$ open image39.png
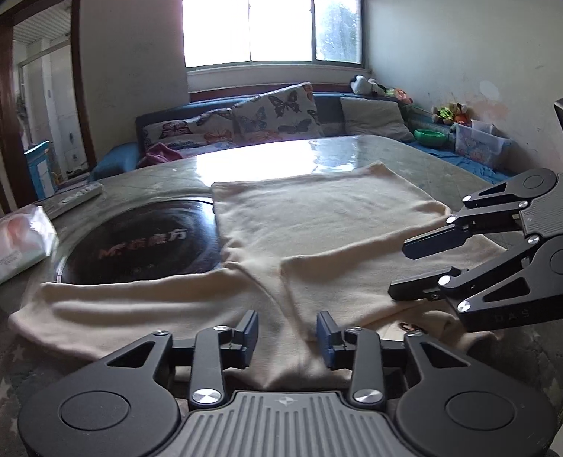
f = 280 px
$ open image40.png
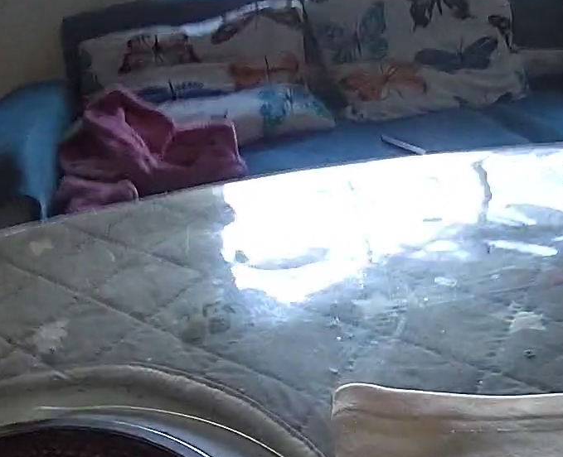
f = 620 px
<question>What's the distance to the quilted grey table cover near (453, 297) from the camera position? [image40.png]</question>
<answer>Roughly 0.311 meters</answer>
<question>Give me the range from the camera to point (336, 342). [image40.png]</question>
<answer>Roughly 0.286 meters</answer>
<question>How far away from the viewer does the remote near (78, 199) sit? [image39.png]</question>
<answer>Roughly 0.412 meters</answer>
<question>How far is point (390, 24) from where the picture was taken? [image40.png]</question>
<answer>Roughly 1.682 meters</answer>
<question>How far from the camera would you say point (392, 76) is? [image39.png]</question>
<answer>Roughly 2.511 meters</answer>
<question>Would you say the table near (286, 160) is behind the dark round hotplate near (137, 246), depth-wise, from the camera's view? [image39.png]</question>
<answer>Yes</answer>
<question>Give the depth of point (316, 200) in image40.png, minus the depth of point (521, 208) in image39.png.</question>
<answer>0.292 meters</answer>
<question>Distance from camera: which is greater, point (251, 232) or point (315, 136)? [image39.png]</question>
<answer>Point (315, 136)</answer>
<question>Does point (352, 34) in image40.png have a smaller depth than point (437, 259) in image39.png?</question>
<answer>No</answer>
